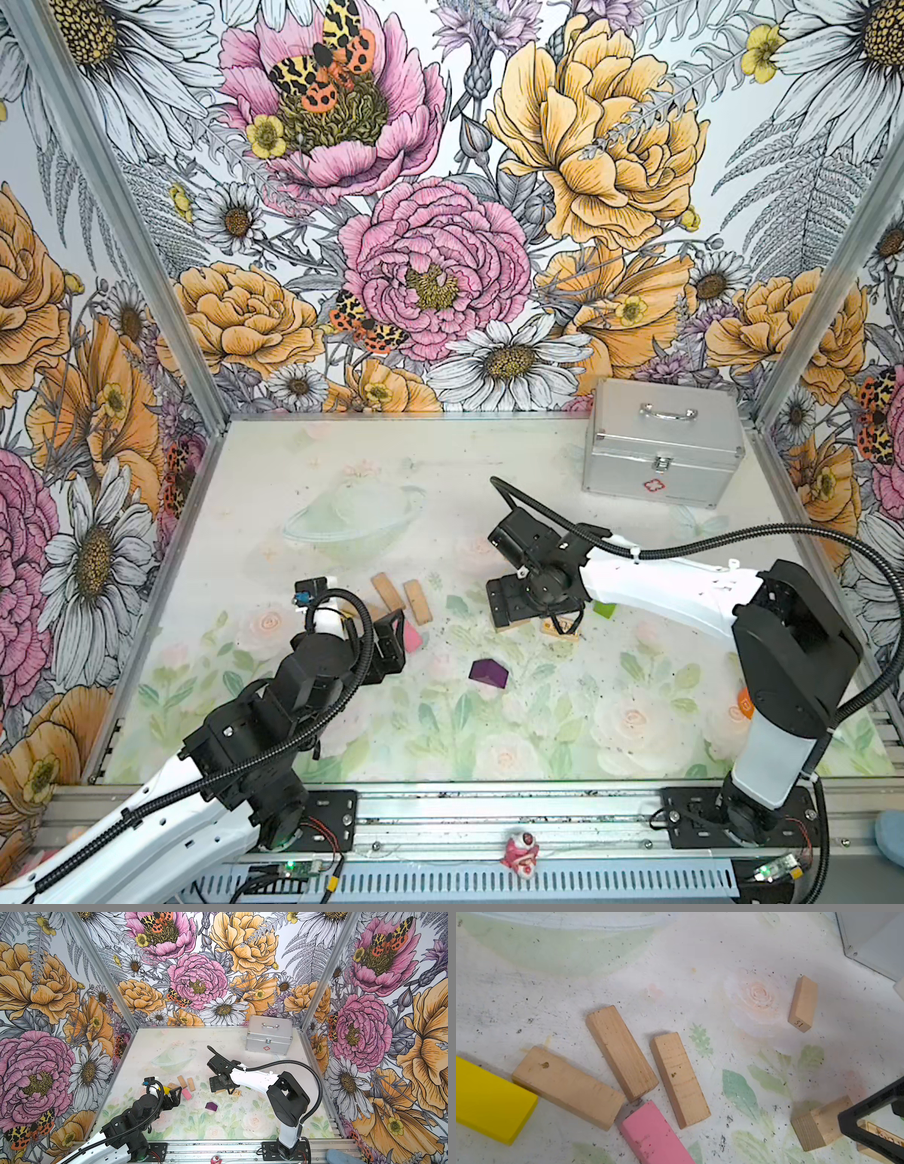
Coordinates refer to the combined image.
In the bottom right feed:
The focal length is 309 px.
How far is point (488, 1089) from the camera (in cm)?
19.9
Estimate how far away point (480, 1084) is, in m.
0.20
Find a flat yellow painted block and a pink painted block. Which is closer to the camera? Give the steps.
Flat yellow painted block: at (474, 1097), depth: about 19.4 cm
Pink painted block: at (657, 1148), depth: about 22.5 cm
Compare the depths: 19.4 < 22.5
Closer to the camera: flat yellow painted block
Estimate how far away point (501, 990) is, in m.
0.25
